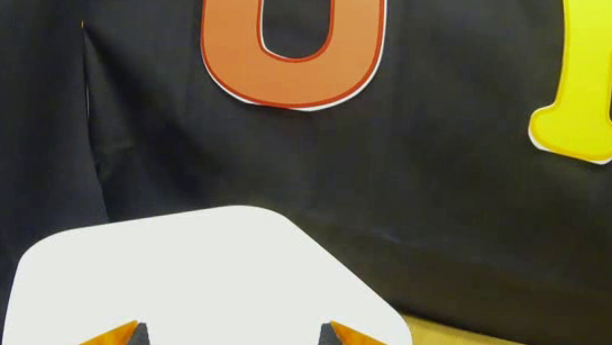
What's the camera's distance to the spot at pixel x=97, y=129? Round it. Looks like 61cm.
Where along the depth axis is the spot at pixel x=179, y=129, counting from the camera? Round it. About 53cm from the camera.
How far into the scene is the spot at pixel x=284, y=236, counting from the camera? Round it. The depth is 23cm.
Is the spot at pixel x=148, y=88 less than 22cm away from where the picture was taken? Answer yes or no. no
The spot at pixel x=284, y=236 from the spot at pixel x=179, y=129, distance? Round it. They're about 38cm apart.
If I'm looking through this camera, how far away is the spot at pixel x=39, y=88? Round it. About 52cm.
